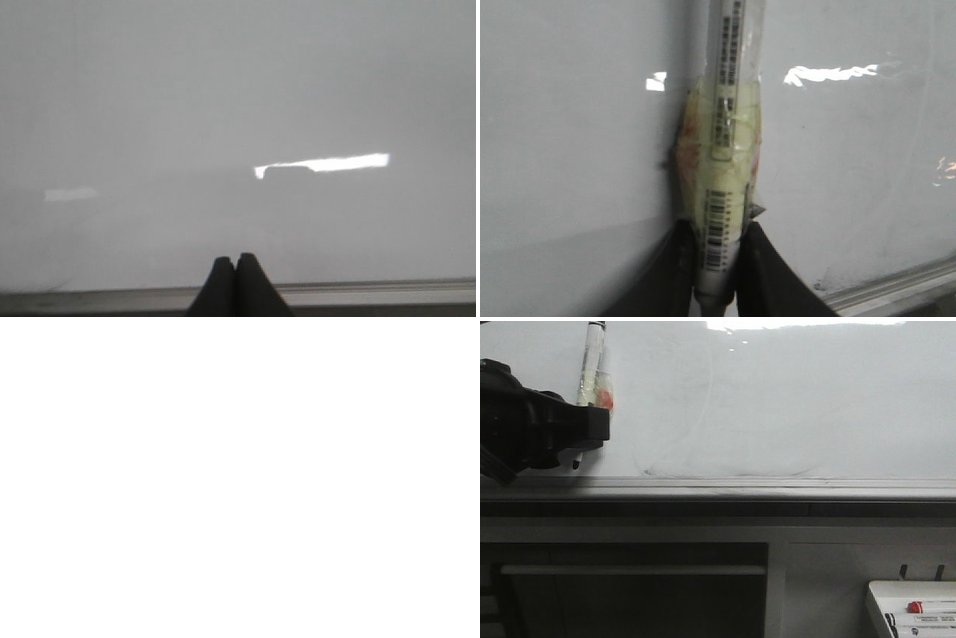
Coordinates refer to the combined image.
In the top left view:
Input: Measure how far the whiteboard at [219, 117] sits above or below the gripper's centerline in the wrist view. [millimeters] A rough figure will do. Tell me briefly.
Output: Looks like 12 mm up.
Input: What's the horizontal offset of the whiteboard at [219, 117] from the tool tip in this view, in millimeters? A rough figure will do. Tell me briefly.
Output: Best guess: 13 mm left.
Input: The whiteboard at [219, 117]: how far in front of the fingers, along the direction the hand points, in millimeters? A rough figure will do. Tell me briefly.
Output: 200 mm.
